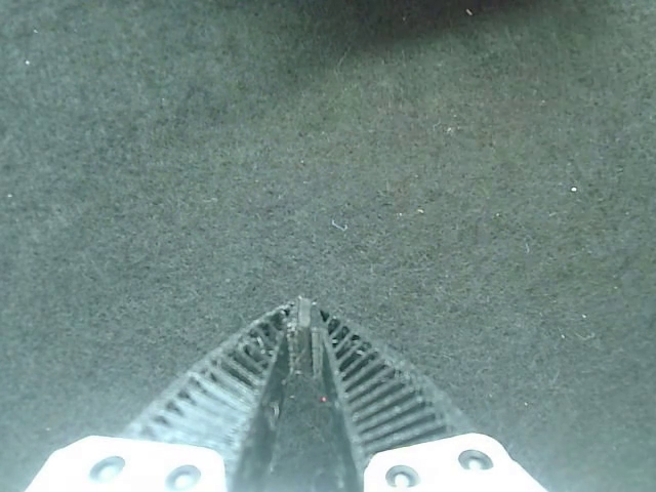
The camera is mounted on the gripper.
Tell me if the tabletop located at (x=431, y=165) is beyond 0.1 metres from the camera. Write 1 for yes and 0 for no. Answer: 1
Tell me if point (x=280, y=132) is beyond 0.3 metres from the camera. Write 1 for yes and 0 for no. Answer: 0
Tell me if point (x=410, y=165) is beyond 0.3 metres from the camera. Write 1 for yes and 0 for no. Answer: 0
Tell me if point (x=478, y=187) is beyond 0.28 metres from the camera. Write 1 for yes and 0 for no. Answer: 0
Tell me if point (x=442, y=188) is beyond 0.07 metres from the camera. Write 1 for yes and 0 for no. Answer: 1
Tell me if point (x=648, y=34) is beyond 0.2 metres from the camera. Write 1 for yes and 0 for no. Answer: 0
